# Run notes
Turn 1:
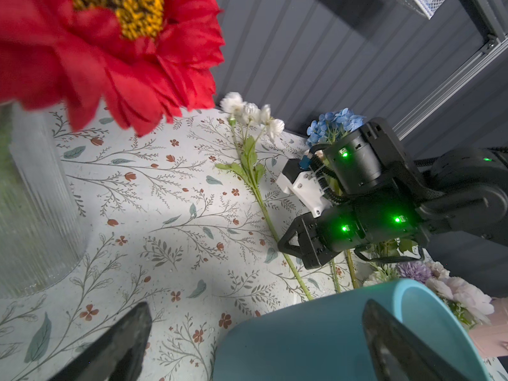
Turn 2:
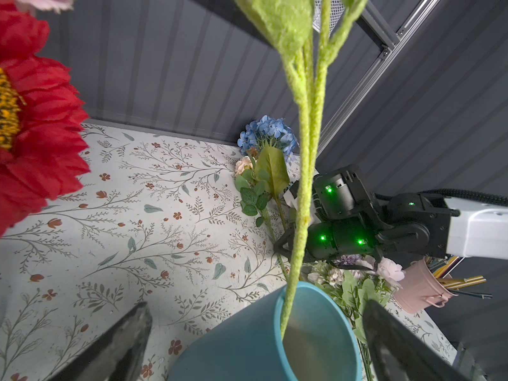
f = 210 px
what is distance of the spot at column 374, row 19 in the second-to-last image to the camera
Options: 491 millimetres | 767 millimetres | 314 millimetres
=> 491 millimetres
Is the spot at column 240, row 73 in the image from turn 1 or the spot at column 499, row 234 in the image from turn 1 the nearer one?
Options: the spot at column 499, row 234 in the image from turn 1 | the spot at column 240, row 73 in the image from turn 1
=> the spot at column 499, row 234 in the image from turn 1
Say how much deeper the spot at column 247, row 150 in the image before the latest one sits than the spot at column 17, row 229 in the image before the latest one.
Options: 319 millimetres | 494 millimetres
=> 319 millimetres
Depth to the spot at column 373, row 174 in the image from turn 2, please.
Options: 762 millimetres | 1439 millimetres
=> 762 millimetres
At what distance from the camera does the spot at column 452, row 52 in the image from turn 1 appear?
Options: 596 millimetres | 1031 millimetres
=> 596 millimetres
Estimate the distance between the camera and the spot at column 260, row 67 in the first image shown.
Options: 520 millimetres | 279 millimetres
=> 520 millimetres
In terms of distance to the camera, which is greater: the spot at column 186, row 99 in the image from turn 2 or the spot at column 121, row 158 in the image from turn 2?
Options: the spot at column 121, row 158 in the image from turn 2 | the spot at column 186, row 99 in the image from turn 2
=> the spot at column 186, row 99 in the image from turn 2
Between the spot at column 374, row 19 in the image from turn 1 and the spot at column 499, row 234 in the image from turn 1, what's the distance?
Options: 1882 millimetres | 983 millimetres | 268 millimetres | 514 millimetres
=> 514 millimetres
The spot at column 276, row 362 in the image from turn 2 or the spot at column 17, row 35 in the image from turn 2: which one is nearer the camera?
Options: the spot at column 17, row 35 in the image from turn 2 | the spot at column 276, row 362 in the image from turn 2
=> the spot at column 17, row 35 in the image from turn 2
